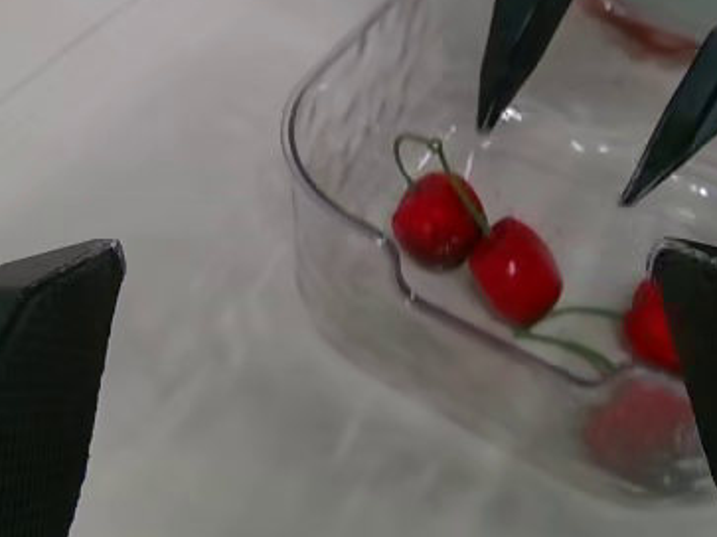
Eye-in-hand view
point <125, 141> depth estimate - 29.8 centimetres.
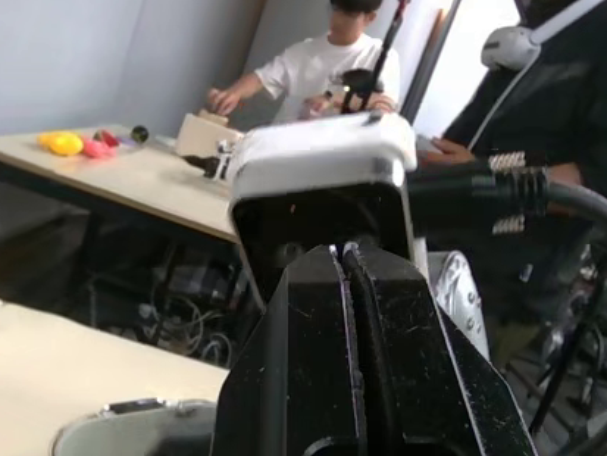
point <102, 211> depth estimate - 123.8 centimetres.
